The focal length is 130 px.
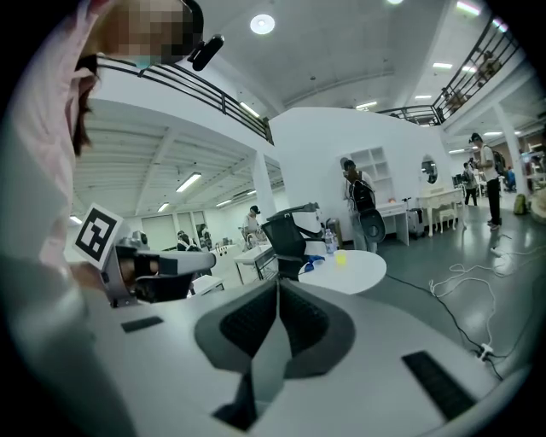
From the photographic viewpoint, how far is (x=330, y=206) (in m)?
2.677

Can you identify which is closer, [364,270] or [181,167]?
[364,270]

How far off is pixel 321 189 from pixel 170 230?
6.148m

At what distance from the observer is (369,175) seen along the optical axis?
212.5cm

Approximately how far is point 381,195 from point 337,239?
129.0 centimetres

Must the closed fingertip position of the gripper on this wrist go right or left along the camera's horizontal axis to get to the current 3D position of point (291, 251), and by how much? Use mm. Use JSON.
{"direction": "right", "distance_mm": 152}

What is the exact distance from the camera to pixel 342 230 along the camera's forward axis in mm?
2625

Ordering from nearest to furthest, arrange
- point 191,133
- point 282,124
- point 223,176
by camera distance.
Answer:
point 191,133, point 282,124, point 223,176

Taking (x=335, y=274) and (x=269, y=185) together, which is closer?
(x=335, y=274)

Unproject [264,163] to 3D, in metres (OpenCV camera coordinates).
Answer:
(-0.288, -1.067, 2.444)

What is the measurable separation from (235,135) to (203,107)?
67.5 centimetres

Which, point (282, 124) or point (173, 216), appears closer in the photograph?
point (282, 124)

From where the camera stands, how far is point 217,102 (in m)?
1.785

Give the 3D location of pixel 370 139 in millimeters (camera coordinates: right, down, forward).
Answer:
(1898, -1593, 2070)

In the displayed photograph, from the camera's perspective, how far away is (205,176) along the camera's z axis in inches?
128.64

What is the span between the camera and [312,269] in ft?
2.409

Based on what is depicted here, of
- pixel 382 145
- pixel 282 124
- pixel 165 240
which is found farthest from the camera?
pixel 165 240

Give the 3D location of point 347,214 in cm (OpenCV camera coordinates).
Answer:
(146.4, -4.5, 252.9)

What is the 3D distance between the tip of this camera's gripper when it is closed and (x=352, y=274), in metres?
0.644

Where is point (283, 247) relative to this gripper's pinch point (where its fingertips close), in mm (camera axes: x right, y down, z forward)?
(62, 279, 1236)

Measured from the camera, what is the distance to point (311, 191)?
2.828 m

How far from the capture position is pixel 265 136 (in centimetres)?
321.6

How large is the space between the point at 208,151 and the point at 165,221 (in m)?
4.504

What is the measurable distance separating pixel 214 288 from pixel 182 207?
5339mm

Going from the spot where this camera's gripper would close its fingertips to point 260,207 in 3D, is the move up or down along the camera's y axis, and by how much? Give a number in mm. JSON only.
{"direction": "up", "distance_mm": 221}

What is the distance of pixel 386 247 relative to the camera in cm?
188.7

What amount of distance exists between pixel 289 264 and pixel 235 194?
469.1 centimetres
